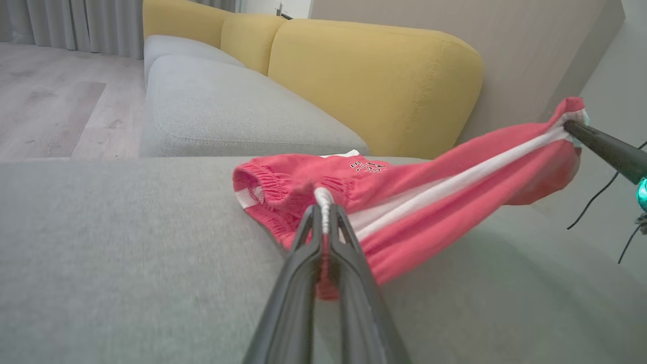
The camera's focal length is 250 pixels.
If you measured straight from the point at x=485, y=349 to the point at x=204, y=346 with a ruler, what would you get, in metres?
~0.189 metres

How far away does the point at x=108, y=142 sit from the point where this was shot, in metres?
~1.000 metres

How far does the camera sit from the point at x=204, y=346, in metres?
~0.127 metres

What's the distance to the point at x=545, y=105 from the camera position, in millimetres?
~680 millimetres

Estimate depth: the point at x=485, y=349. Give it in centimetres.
~17.4 centimetres

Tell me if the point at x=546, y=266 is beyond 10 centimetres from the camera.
yes

